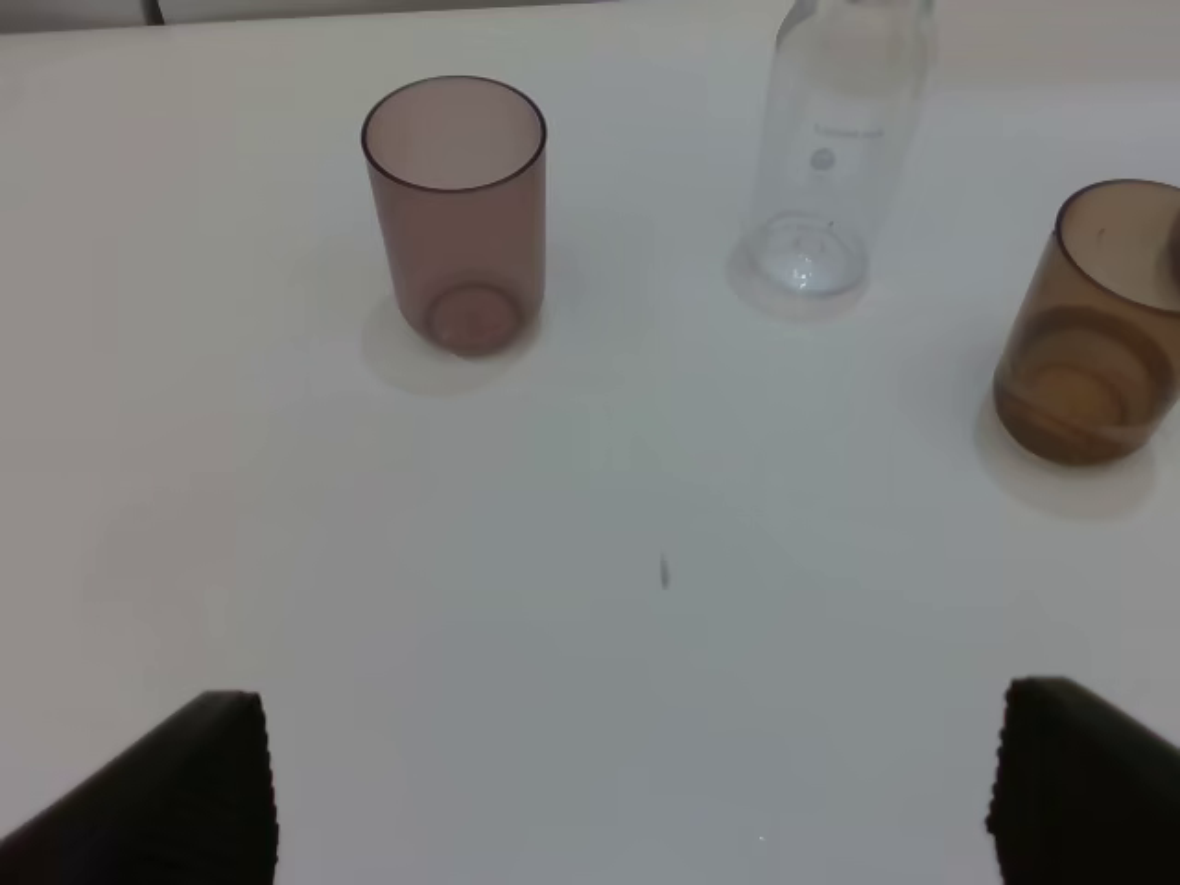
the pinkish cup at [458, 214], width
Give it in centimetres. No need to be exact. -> ~6 centimetres
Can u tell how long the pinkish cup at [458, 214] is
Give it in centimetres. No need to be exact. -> ~11 centimetres
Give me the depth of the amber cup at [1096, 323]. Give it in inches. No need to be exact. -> ~15 inches
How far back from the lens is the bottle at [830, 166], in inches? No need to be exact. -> ~17 inches
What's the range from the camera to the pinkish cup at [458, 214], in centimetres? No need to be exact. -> ~40 centimetres
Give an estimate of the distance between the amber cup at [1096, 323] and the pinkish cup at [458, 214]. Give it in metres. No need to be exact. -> ~0.22 metres
